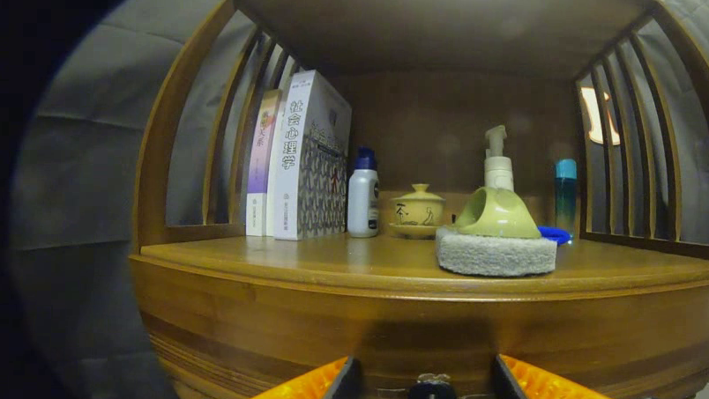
Is the spot at (609, 340) out past 5 cm from the camera? (Y/N)
Y
Guess how far the spot at (470, 160) is from the lens. (in centimetres) Reply in plain English.
That's 47.2 cm.
I want to know how far the spot at (637, 295) is from the camera. (in centimetres) Reply in plain English.
The depth is 9.5 cm.
Please tell me the depth of the spot at (410, 246) as seen from the camera. (in centimetres) Reply in plain English.
Estimated at 29.1 cm.
